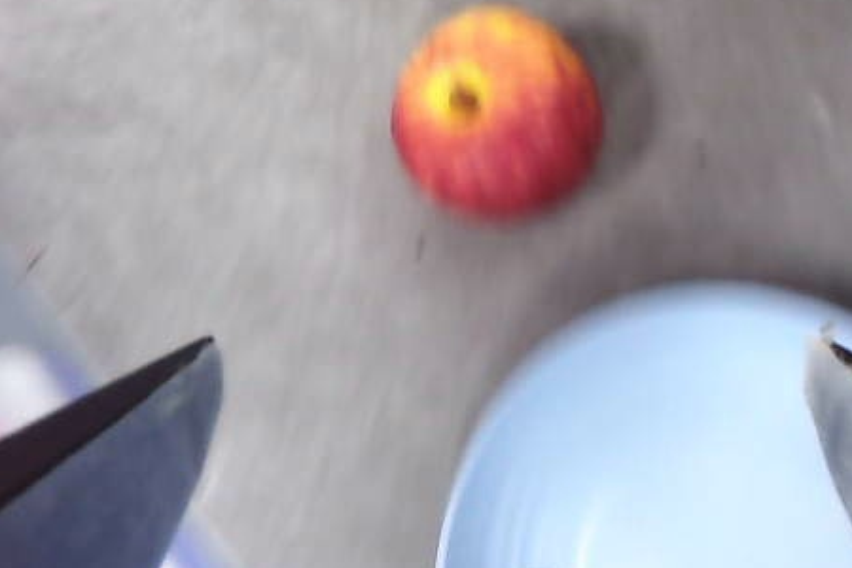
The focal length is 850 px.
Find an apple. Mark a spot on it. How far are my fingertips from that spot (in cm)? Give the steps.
Where the fingertips would meet: at (525, 360), depth ≈ 13.4 cm
Apple: at (497, 112), depth ≈ 28.6 cm
Ahead = object depth − fingertip depth = 28.6 − 13.4 = 15.2 cm
Right of the fingertips ≈ -1.0 cm
Down from the fingertips ≈ -5.4 cm
Distance = √(ahead² + right² + down²) = √(15.2² + (-1.0)² + (-5.4)²) = 16.2 cm
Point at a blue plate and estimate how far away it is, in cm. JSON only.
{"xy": [701, 466], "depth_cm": 30.4}
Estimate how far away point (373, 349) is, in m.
0.358
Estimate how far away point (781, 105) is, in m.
0.316
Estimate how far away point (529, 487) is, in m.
0.321
